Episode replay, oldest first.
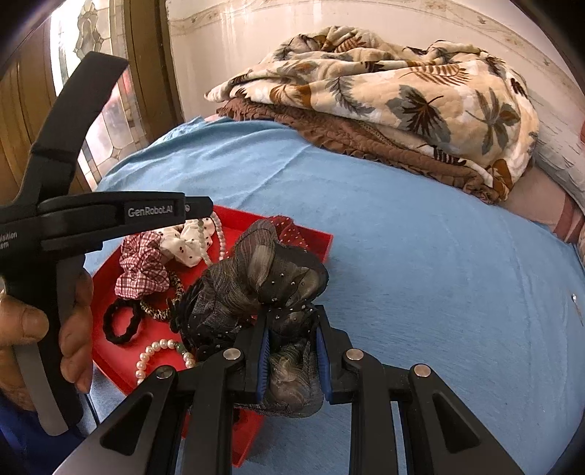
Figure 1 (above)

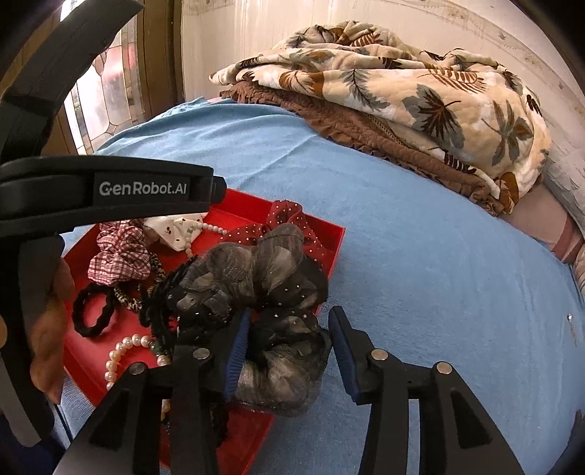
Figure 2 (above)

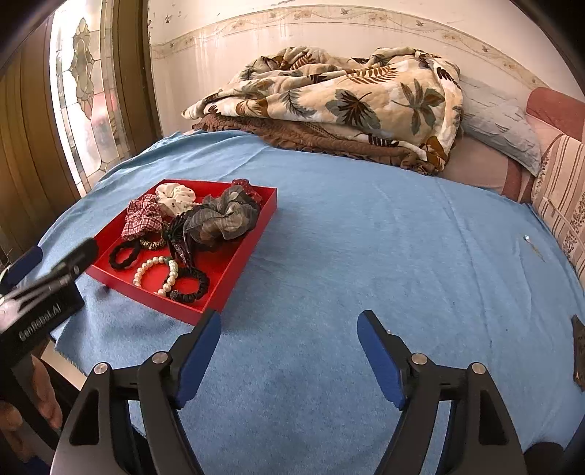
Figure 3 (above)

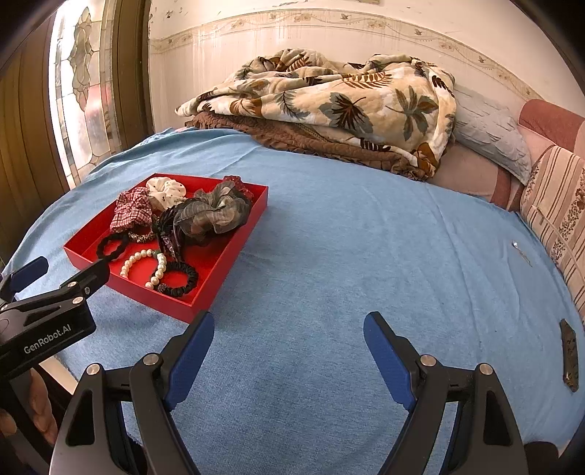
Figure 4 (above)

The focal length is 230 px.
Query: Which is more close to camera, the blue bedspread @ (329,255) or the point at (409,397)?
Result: The point at (409,397), it seems.
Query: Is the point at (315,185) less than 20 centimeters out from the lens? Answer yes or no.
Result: no
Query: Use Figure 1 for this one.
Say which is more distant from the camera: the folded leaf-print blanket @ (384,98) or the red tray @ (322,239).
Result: The folded leaf-print blanket is deeper.
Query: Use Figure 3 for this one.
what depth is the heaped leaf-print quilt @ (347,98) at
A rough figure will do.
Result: Roughly 46 centimeters from the viewpoint.
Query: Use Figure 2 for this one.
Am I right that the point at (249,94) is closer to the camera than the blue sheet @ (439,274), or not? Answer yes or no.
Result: no
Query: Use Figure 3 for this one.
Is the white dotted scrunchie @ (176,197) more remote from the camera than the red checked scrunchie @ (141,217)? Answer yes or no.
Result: yes
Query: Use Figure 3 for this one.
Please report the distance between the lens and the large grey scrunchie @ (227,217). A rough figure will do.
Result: Depth: 22 centimeters.
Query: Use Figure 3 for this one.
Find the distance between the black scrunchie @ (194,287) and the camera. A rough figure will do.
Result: It's about 24 centimeters away.
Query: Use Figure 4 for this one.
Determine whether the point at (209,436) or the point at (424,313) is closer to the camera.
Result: That's the point at (209,436).
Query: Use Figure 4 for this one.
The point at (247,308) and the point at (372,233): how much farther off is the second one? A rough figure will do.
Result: It's 11 centimeters deeper.
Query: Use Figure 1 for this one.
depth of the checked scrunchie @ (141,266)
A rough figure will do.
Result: Roughly 20 centimeters.
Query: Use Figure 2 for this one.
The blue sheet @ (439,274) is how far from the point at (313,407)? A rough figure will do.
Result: About 21 centimeters apart.
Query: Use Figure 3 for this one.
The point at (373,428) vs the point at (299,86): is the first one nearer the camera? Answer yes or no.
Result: yes
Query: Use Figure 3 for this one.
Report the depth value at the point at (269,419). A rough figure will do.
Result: Maybe 14 centimeters.
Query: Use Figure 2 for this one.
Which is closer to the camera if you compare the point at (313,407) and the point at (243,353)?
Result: The nearer one is the point at (243,353).
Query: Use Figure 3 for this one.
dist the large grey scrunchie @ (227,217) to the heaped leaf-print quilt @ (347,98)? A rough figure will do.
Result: Somewhere around 48 centimeters.
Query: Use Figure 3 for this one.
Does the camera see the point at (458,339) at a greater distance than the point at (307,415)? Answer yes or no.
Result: yes
